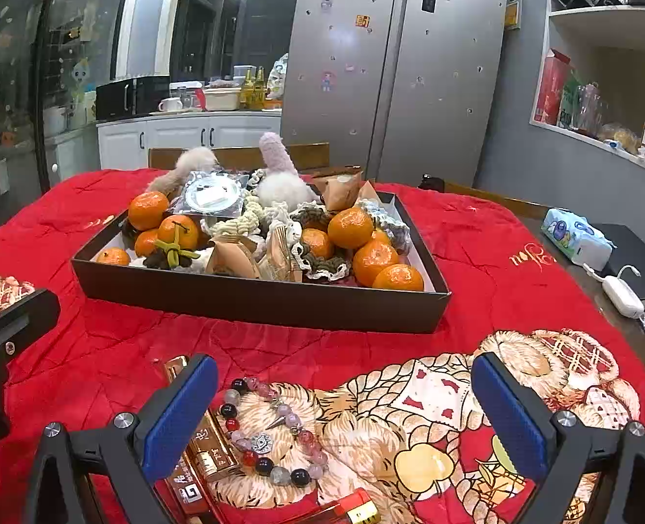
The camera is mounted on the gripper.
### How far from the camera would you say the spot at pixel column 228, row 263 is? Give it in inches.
About 7.7 in

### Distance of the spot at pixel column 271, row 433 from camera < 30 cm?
Yes

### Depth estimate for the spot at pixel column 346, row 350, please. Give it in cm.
About 20.3 cm

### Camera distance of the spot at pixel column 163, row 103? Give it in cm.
About 154.7 cm

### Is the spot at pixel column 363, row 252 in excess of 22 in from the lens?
No

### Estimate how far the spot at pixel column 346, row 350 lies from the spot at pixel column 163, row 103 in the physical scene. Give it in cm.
About 202.0 cm

